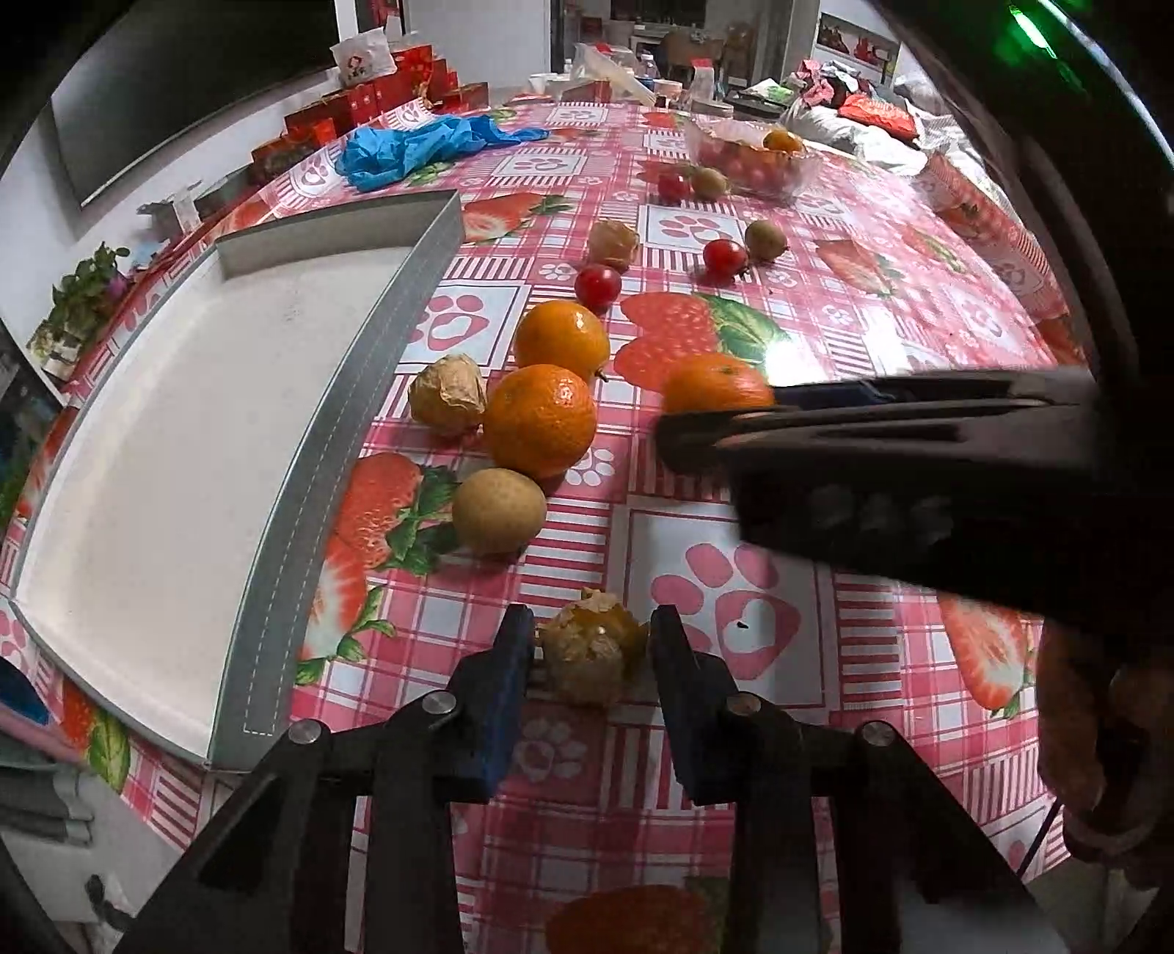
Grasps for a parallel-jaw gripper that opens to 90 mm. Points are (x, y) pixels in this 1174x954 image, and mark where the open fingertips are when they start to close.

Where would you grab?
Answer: [[500, 590], [508, 465]]

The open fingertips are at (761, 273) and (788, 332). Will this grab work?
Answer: No

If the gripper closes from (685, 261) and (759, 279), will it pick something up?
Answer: Yes

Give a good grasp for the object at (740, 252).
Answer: [[670, 253], [774, 279]]

